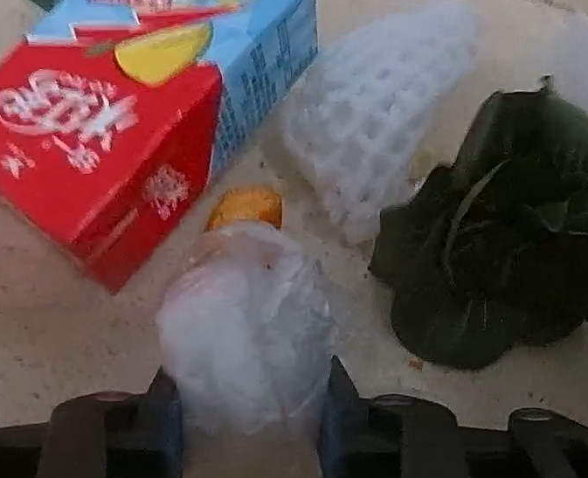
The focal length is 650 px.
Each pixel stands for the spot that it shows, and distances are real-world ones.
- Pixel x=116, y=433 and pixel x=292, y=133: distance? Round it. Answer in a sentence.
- Taking depth into account, pixel x=116, y=433 and pixel x=292, y=133 are 13 cm apart.
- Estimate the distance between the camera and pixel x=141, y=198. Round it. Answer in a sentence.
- The range from the camera to pixel x=141, y=198 is 17 cm.
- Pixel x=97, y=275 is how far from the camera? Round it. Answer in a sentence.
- The distance from the camera to pixel x=97, y=275 is 18 cm.
